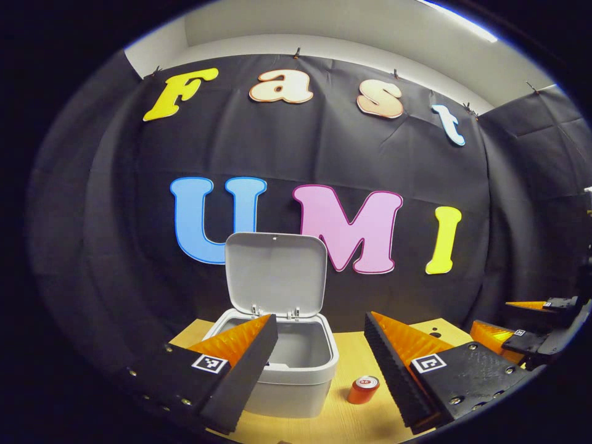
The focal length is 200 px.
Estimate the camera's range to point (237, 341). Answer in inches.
3.8 inches
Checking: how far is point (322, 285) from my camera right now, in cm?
37.7 centimeters
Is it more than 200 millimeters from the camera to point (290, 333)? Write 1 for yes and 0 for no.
1
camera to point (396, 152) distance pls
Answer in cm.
59.0 centimeters
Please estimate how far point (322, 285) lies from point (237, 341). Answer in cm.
30.1 centimeters
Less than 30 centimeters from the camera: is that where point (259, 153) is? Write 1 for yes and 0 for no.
0
